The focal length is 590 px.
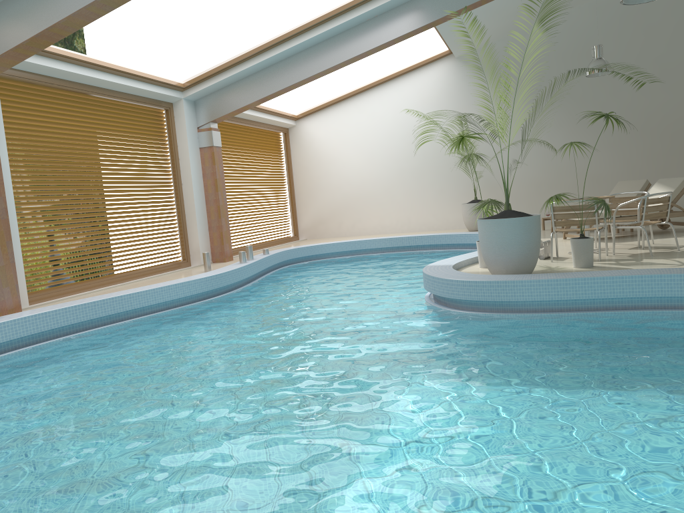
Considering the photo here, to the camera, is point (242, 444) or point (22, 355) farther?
point (22, 355)

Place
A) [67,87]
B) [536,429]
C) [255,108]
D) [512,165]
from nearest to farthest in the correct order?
[536,429] < [67,87] < [255,108] < [512,165]

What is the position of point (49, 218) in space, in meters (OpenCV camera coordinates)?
(-4.09, -0.53, 8.28)

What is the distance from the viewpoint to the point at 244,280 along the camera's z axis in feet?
32.0

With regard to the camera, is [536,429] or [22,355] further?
[22,355]

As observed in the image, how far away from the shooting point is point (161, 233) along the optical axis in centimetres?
1071

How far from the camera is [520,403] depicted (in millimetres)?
3373

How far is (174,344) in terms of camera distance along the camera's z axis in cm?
573

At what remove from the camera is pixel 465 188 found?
14.6 m

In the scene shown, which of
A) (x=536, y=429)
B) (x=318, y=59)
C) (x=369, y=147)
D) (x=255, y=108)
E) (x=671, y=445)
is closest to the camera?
(x=671, y=445)

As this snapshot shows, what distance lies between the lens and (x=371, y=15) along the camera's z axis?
9.73m

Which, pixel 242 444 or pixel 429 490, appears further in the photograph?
pixel 242 444

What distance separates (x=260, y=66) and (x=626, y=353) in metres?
8.19

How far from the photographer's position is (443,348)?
4.71 meters

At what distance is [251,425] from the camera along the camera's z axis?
3.40m

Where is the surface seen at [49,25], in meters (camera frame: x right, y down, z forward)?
(-2.90, -2.29, 5.88)

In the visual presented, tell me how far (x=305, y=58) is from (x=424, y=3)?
2195 mm

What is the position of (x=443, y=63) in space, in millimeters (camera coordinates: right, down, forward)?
(2477, -4702, 14403)

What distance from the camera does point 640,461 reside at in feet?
8.45

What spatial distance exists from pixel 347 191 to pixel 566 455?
43.2ft

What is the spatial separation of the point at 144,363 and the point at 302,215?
1111cm

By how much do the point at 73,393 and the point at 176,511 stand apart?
7.43 ft

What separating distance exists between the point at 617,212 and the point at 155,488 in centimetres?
756
